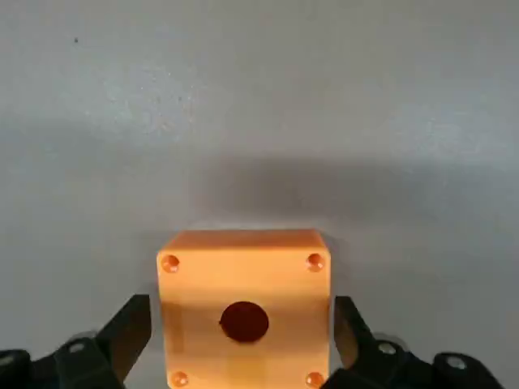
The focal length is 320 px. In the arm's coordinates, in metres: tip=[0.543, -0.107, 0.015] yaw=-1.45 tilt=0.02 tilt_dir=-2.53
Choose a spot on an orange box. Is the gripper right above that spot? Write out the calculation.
Orange box: pixel (246, 293)
Going straight down, the gripper lands at: (244, 300)
Gap right in the picture: about 0.001 m
Gap up in the picture: about 0.012 m
Picture right, in the arm's axes = (cos(yaw), sin(yaw)) = (cos(-1.45), sin(-1.45)) = (0.121, -0.993)
Picture up, in the arm's axes = (-sin(yaw), cos(yaw)) = (0.993, 0.121)
Move = gap right * picture right + gap up * picture up = 0.001 * (0.121, -0.993) + 0.012 * (0.993, 0.121) = (0.012, 0.000) m
Goal = tip + move = (0.543, -0.107) + (0.012, 0.000) = (0.555, -0.107) m
Distance to move = sqrt(0.012^2 + 0.000^2) = 0.012 m
Lined up (within 0.02 m)? 0.012 < 0.02, so yes
